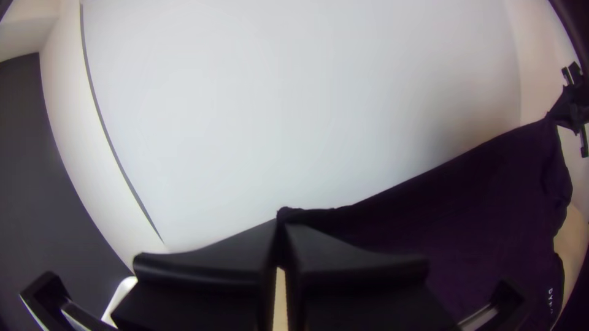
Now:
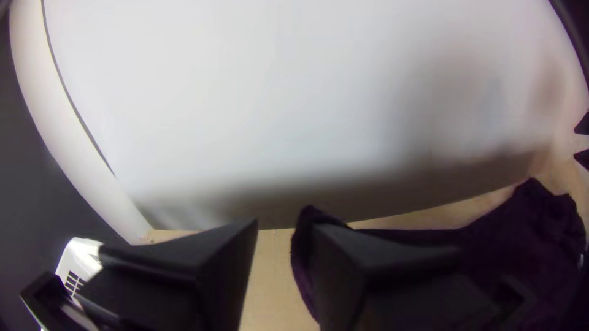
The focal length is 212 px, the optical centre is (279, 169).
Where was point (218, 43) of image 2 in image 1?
[260, 148]
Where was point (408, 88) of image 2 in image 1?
[374, 164]
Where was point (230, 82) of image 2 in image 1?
[267, 171]
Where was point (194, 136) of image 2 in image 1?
[241, 204]
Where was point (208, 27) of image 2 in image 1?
[254, 137]
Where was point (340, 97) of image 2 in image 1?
[333, 176]
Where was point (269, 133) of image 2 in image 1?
[291, 201]
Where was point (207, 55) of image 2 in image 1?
[253, 155]
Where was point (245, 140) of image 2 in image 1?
[276, 206]
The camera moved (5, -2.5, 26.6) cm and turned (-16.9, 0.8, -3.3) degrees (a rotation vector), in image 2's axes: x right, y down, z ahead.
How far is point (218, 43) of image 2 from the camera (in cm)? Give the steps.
Match in image 1: (260, 148)
Lens distortion: too large to triangulate
Depth ≈ 30.8 cm
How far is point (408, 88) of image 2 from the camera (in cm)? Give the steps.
Match in image 1: (374, 164)
Lens distortion: too large to triangulate
Depth ≈ 31.9 cm
